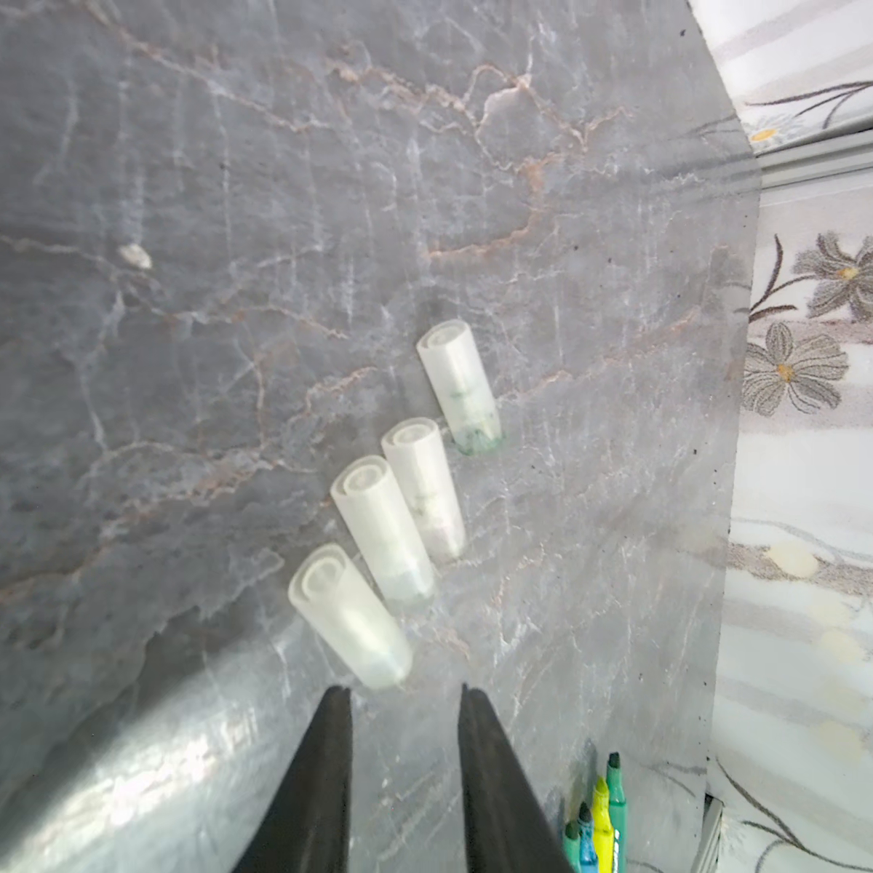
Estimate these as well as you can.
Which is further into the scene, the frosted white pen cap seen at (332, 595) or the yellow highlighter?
the yellow highlighter
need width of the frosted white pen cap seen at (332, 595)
~0.6 inches
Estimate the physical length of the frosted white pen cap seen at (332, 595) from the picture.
~1.5 inches
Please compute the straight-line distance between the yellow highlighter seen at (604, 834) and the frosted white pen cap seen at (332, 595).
~10.1 inches
